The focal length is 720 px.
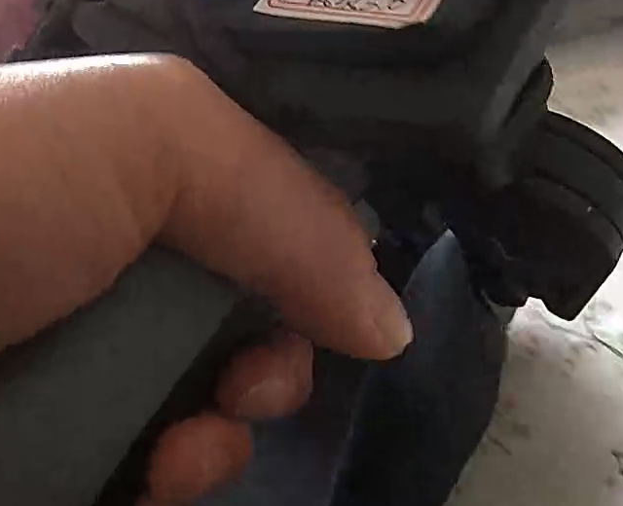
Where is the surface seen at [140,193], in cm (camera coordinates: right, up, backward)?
(-2.2, 0.8, -9.3)

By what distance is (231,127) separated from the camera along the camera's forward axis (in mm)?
97

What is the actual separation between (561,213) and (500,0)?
0.247ft

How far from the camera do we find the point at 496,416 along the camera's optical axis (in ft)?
0.905

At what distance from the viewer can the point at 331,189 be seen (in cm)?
11.1

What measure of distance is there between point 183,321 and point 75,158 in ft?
0.098

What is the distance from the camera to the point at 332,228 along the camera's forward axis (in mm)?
108

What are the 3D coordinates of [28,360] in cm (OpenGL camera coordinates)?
(-4.0, -1.4, -9.6)

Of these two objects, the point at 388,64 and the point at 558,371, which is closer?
the point at 388,64

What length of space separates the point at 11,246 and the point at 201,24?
42mm

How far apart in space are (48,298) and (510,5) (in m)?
0.072

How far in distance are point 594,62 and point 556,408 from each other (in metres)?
0.416

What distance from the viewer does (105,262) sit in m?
0.094

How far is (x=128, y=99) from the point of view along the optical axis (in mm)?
90

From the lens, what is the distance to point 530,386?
284 mm

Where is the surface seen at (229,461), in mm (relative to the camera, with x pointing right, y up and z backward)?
(-14, -35, -121)

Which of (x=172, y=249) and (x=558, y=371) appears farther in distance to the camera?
(x=558, y=371)

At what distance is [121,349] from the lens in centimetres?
10.0

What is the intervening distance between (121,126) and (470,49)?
0.045m

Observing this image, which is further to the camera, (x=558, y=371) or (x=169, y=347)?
(x=558, y=371)

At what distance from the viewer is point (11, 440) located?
93mm
